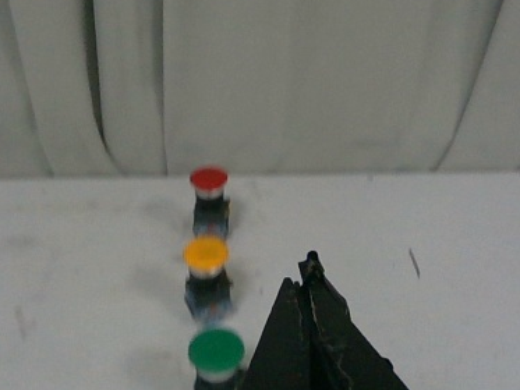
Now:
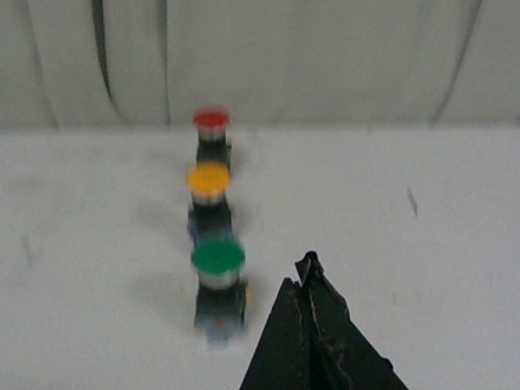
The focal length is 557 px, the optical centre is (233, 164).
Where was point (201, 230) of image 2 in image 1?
[199, 306]
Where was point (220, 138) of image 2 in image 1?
[218, 197]
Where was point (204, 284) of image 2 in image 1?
[201, 377]
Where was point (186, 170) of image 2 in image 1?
[183, 233]
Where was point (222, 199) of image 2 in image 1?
[220, 272]
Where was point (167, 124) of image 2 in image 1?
[164, 173]
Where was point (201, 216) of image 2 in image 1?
[199, 290]
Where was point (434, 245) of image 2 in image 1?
[437, 314]
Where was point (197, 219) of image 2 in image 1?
[195, 292]
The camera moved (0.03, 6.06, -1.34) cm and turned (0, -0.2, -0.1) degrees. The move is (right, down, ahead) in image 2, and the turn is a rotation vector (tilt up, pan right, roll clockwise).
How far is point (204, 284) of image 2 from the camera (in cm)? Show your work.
Same point in image 1: (201, 377)
Lens distortion: small
Corrected for the turn = (201, 377) rotated by (0, 0.2, 0.1) degrees = (203, 377)
Shift in y = 377 - 284 = 93 px
Pixels from centre = 377 - 164 = 213 px
Depth = (focal length * move down - pixels from centre * move ahead) / shift = (557 * 6.06 - 213 * (-1.34)) / 93 = (3375.42 - (-285.42)) / 93 = 3660.84 / 93 = 39.4 cm
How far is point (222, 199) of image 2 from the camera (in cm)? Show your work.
Same point in image 1: (220, 272)
Lens distortion: small
Corrected for the turn = (220, 272) rotated by (0, 0.2, 0.1) degrees = (222, 272)
Shift in y = 272 - 199 = 73 px
Pixels from centre = 272 - 164 = 108 px
Depth = (focal length * move down - pixels from centre * move ahead) / shift = (557 * 6.06 - 108 * (-1.34)) / 73 = (3375.42 - (-144.72)) / 73 = 3520.14 / 73 = 48.2 cm
